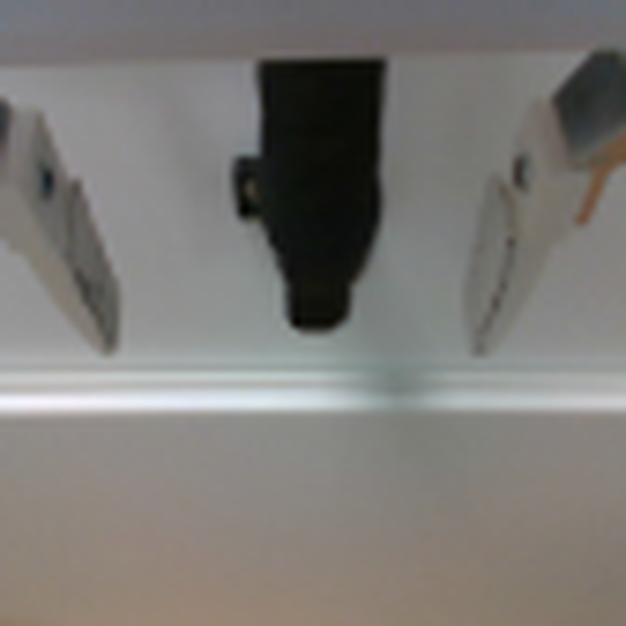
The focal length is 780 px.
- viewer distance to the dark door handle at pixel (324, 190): 0.187 meters
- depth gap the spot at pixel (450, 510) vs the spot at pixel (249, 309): 0.066 meters
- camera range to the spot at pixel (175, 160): 0.259 meters
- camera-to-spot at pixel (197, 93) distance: 0.242 meters
